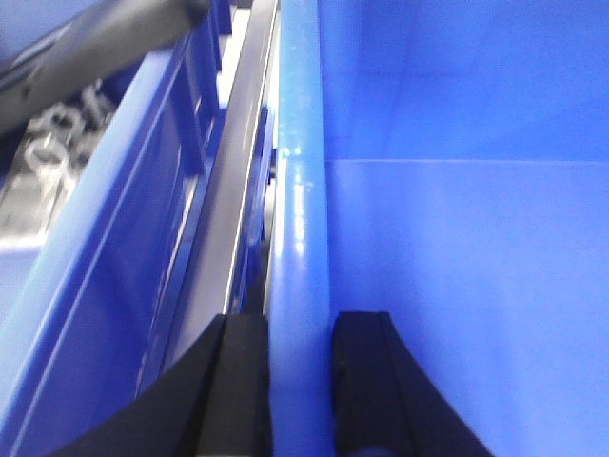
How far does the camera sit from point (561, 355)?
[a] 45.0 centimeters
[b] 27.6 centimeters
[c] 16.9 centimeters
[b] 27.6 centimeters
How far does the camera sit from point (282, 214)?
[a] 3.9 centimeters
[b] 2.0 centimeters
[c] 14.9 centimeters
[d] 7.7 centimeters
[c] 14.9 centimeters
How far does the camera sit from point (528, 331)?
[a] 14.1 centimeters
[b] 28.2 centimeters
[b] 28.2 centimeters
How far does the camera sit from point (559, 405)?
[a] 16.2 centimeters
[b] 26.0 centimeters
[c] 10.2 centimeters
[b] 26.0 centimeters
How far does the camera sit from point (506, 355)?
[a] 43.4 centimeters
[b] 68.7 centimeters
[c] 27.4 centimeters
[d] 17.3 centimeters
[c] 27.4 centimeters
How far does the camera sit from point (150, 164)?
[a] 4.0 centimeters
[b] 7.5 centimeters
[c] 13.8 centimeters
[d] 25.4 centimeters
[d] 25.4 centimeters
